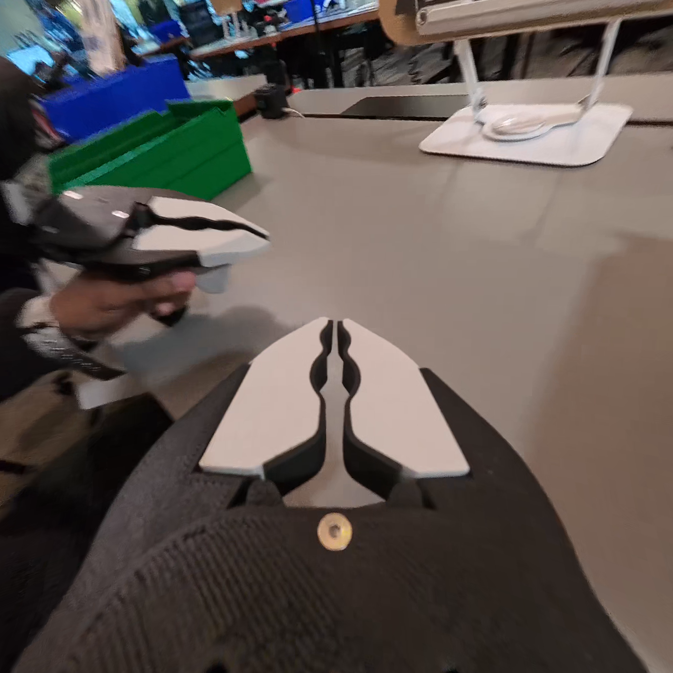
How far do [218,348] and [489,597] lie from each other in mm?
267

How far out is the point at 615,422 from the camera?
6.65 inches

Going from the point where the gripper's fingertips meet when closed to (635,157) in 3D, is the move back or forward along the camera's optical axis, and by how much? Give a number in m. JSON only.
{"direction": "forward", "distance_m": 0.167}

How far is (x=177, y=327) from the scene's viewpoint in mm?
302

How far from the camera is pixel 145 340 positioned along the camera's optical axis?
299 millimetres

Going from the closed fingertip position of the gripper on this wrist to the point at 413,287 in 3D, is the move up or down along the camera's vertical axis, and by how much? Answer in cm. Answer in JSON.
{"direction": "up", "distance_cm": 3.9}

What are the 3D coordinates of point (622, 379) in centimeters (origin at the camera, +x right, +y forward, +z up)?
(18.5, 18.2, -2.8)

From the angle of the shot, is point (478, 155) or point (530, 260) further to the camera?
point (478, 155)

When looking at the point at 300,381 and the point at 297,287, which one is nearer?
the point at 300,381

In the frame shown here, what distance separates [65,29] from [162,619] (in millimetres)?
6096

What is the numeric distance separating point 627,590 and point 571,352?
0.429 ft

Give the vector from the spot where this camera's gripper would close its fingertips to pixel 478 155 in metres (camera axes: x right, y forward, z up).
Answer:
(0.190, 0.230, 0.235)

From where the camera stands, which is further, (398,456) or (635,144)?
(635,144)

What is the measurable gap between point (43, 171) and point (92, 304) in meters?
0.09

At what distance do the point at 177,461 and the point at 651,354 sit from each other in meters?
0.28

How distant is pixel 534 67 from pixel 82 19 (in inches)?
124.97

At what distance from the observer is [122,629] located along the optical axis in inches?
1.56

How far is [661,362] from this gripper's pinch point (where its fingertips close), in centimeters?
21.6

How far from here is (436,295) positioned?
0.26 metres

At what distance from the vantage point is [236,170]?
0.49 metres

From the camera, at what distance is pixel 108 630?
39mm

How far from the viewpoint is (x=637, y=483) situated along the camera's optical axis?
0.493 ft

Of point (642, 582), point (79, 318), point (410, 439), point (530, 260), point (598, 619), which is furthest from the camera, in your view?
point (530, 260)

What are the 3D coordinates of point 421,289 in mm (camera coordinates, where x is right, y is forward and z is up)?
(79, 263, 44)

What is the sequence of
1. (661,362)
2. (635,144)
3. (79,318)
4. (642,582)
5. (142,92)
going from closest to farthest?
(642,582) < (661,362) < (79,318) < (635,144) < (142,92)

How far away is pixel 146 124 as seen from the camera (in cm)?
52.2

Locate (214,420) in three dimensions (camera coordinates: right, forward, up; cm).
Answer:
(-3.3, 7.6, -2.3)
